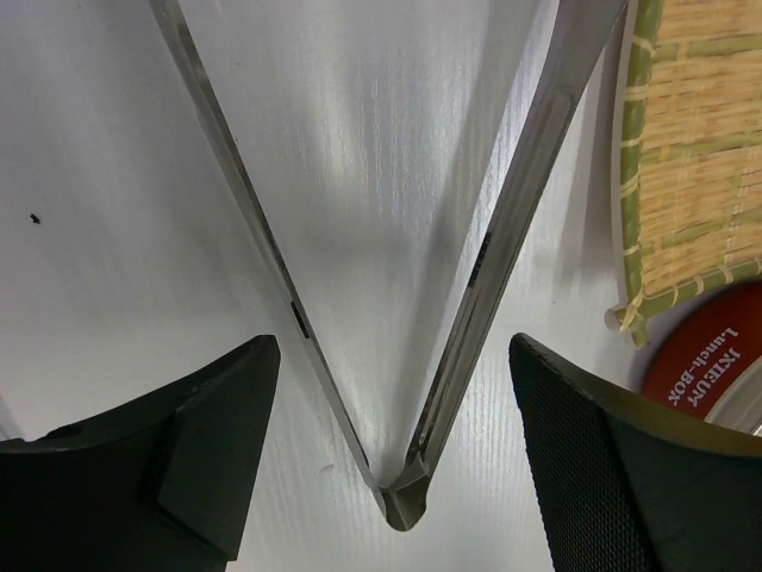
Operator: how far forward along the tool axis is the red round lid relative to the finger tips
Robot: About 0.023 m.
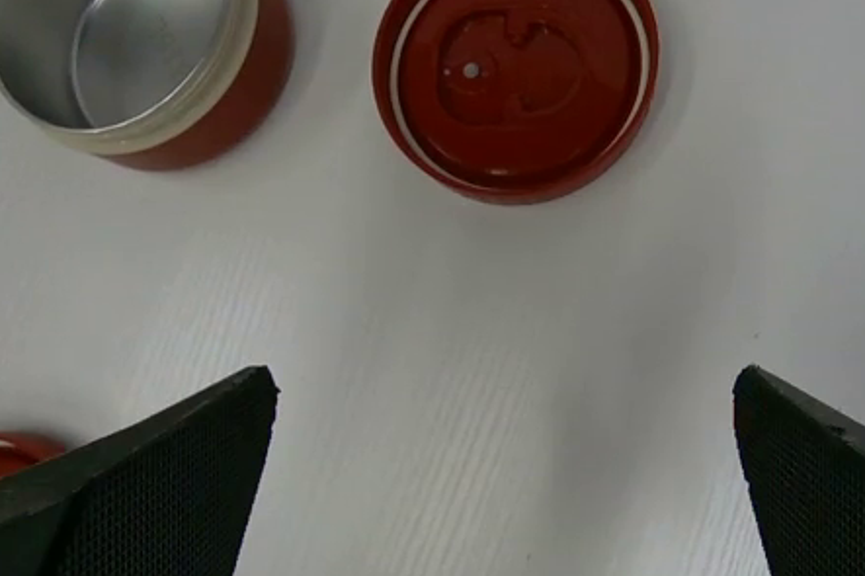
Operator: how far forward along the tool axis is the round steel lunch-box bowl at pixel (137, 28) relative to the finger tips
Robot: About 0.236 m.
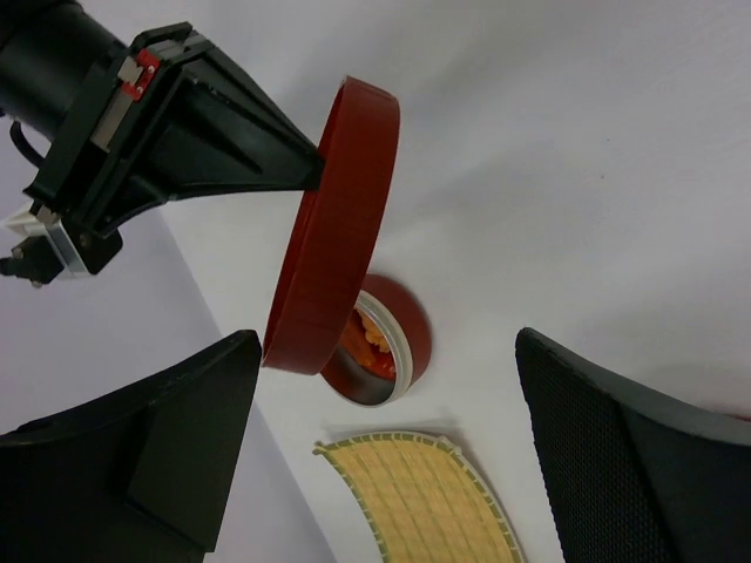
Operator: how far forward along the tool axis is the red round lid relative to the finger tips
Robot: About 0.031 m.
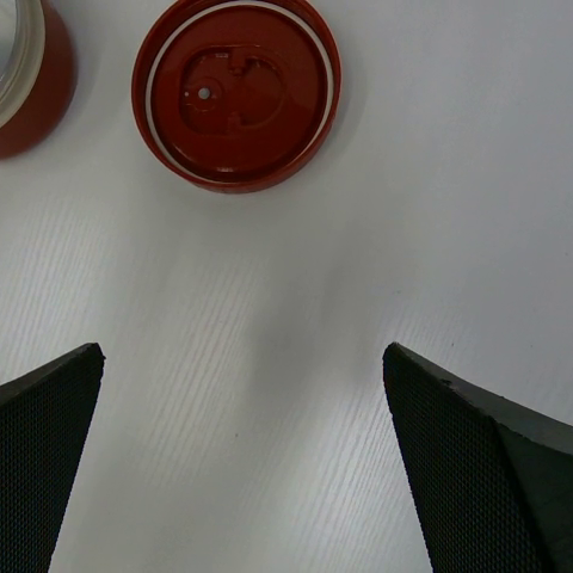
Operator: how far forward along the tool axis is the red lid at pixel (235, 90) relative to the finger tips
Robot: About 0.179 m.
